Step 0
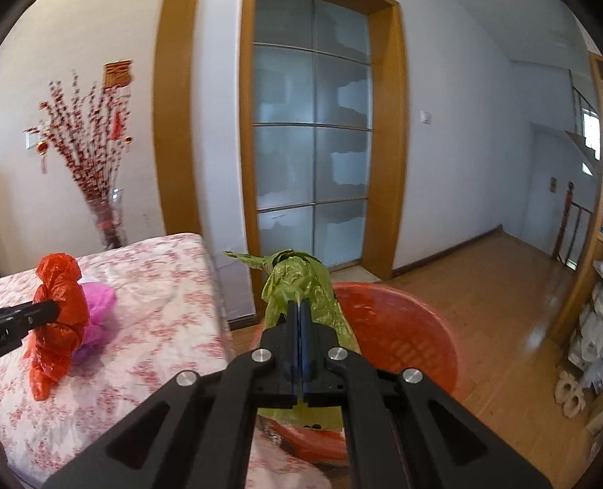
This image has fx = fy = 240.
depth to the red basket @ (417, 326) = 34 cm
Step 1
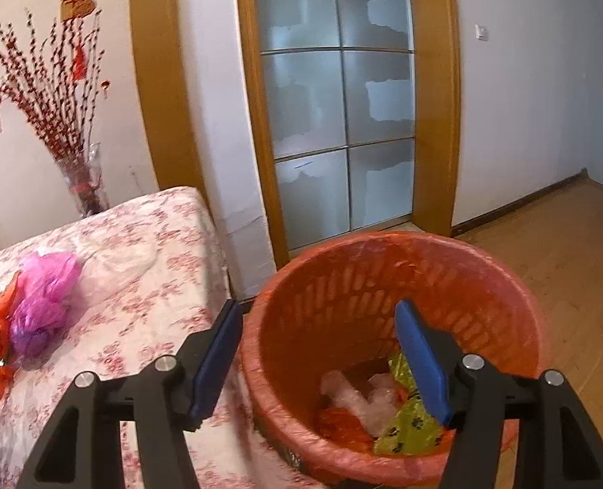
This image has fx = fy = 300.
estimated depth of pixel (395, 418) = 30 cm
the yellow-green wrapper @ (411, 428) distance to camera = 27 cm
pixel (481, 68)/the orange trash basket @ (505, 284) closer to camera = The orange trash basket @ (505, 284)
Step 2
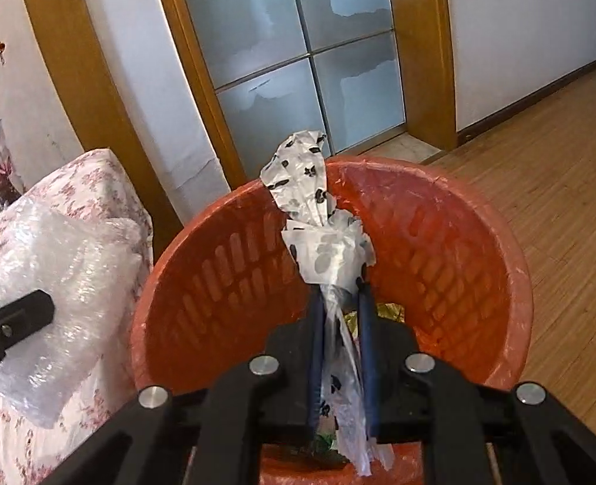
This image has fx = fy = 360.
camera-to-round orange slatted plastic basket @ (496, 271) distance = 21 cm
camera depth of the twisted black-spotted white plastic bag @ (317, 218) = 13 cm
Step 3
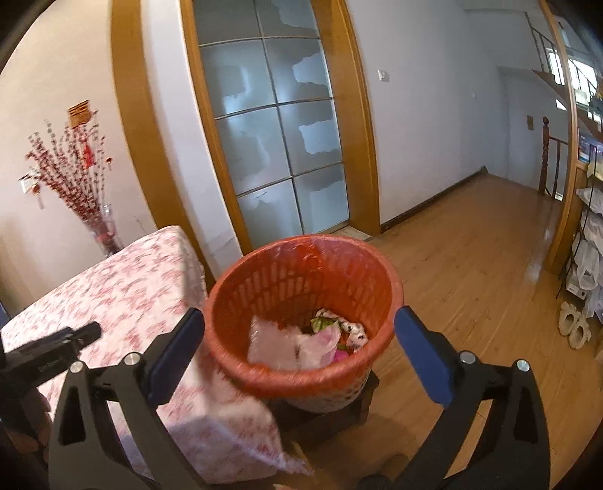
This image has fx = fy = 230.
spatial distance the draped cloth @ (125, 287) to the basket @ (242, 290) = 27 cm
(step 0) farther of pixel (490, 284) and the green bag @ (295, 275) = Pixel (490, 284)
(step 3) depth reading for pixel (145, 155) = 79 cm
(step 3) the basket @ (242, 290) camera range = 39 cm
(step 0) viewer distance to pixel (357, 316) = 40 cm
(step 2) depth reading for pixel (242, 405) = 7 cm
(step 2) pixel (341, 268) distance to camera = 11 cm
